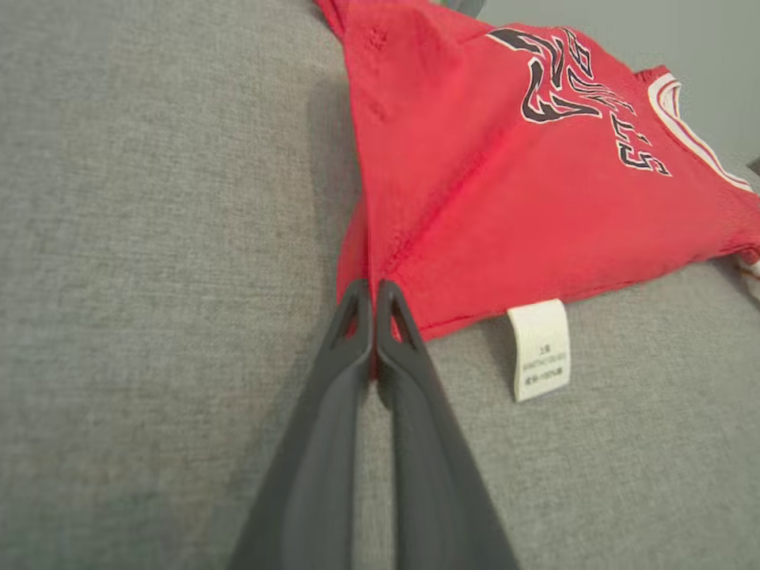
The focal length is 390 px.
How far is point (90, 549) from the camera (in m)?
0.072
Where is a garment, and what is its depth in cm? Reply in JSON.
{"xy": [549, 191], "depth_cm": 18.3}
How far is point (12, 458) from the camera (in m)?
0.073
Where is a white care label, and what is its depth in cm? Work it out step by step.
Pixel: (539, 319)
Opposite edges: (536, 303), (543, 394)
Size in pixels = √((543 − 536)² + (394 − 303)²) = 91 px
True size ≈ 3.1 cm
Distance = focal length × true size ÷ size in pixels = 390 × 3.1 ÷ 91 = 13.3 cm
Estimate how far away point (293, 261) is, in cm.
11.8
